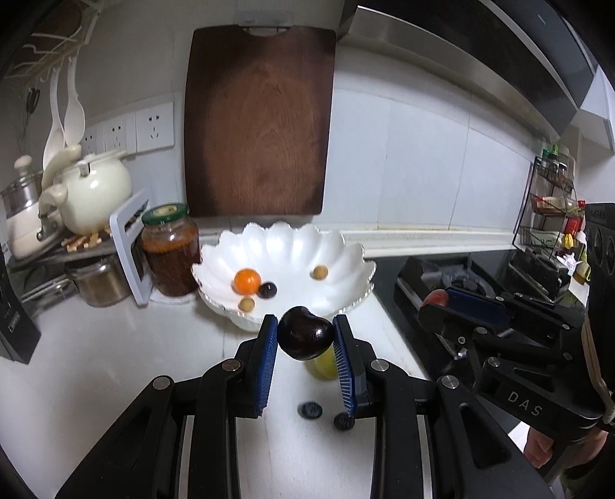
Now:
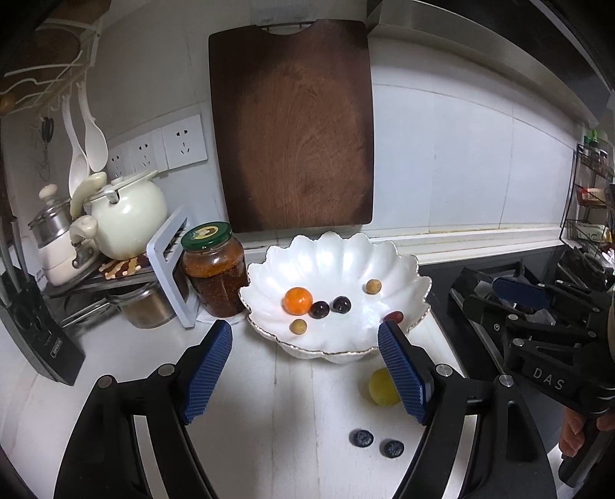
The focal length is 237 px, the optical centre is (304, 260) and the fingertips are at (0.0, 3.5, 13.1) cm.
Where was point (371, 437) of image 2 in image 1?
[319, 409]
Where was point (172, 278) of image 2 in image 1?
[130, 253]
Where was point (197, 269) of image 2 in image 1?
[154, 244]
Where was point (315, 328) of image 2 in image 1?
[263, 306]
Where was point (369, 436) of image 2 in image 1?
[317, 408]
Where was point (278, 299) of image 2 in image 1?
[228, 280]
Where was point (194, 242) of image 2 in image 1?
[154, 218]
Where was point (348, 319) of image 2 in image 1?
[294, 300]
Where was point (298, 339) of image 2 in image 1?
[245, 316]
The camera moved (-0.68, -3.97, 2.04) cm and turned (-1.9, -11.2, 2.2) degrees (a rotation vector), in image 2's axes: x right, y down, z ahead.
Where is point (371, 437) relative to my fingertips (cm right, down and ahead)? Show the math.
Match in image 1: (319, 409)
Lens distortion: too large to triangulate
Depth ≈ 19.3 cm
Right of the camera ≈ 7.1 cm
Down from the camera ≈ 18.9 cm
Offset = (right, down, depth) - fingertips = (7.1, 18.9, 19.3) - (0.0, 3.5, 13.1) = (7.1, 15.4, 6.2) cm
Would closing now pinch that exact spot? no
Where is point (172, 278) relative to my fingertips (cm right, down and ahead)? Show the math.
Match in image 1: (130, 253)
Lens distortion: too large to triangulate
Depth ≈ 30.8 cm
Right of the camera ≈ -19.5 cm
Down from the camera ≈ 2.7 cm
Offset = (right, down, depth) - fingertips = (-19.5, 2.7, 30.8) - (0.0, 3.5, 13.1) = (-19.5, -0.8, 17.7) cm
Would closing now pinch that exact spot? no
